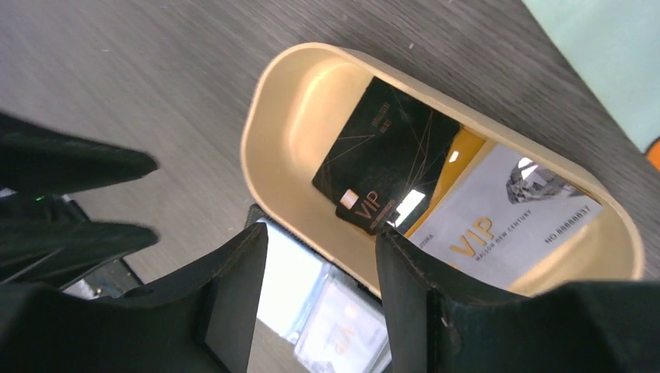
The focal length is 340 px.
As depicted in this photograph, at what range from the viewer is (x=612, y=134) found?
14.7 centimetres

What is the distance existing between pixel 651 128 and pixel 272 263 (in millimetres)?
232

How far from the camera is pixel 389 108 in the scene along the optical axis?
7.15 inches

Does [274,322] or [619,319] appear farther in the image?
[274,322]

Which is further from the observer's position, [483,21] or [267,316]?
[267,316]

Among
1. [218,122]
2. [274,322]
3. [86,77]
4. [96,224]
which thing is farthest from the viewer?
[86,77]

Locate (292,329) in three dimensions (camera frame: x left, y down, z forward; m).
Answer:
(0.028, 0.114, 0.276)

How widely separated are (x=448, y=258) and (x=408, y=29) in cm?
12.6

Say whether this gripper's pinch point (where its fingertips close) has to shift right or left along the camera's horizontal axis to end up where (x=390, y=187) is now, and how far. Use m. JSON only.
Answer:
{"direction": "right", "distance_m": 0.040}

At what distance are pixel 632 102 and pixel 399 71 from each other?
99 mm

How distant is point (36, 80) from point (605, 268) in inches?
21.54

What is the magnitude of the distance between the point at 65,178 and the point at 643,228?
0.896 ft

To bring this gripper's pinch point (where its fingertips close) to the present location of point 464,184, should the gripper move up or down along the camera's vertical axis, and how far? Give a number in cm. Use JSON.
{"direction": "up", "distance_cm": 2.1}

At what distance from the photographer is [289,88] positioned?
0.197 m

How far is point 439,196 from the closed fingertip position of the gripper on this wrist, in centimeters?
7.3

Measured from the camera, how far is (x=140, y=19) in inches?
10.79

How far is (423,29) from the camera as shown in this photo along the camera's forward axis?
173mm

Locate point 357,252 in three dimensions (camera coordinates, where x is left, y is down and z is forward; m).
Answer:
(-0.019, 0.038, 0.204)

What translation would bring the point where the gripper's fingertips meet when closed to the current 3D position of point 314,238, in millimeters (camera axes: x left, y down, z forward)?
(3, 10, 47)

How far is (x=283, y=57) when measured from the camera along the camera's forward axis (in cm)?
16.8

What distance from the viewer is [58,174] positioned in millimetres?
161

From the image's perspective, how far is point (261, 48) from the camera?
224mm

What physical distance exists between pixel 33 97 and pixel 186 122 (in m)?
0.273

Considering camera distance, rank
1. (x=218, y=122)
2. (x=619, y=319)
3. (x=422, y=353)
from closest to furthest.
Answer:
1. (x=619, y=319)
2. (x=422, y=353)
3. (x=218, y=122)

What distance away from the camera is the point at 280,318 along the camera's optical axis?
27.9 centimetres

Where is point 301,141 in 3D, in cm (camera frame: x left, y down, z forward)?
(1.6, -3.2, 22.1)
